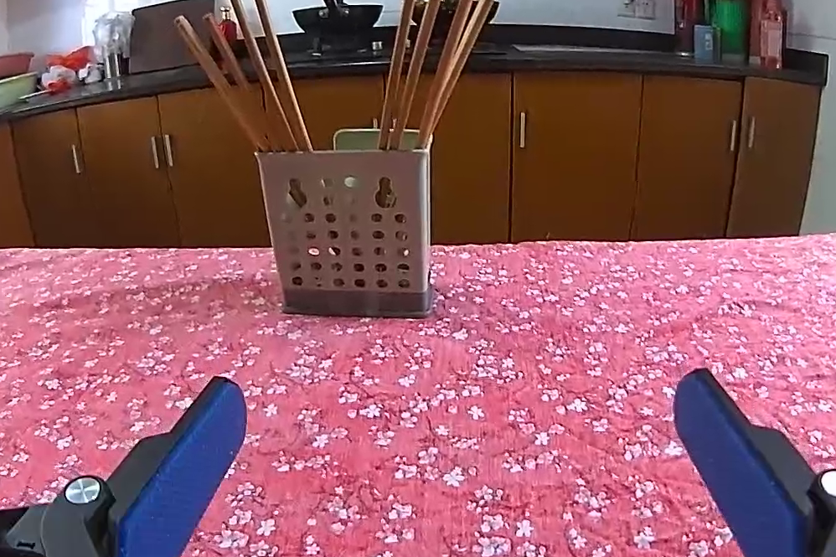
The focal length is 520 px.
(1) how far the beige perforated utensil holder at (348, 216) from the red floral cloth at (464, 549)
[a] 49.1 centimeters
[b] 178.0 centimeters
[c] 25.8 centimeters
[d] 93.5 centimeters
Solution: c
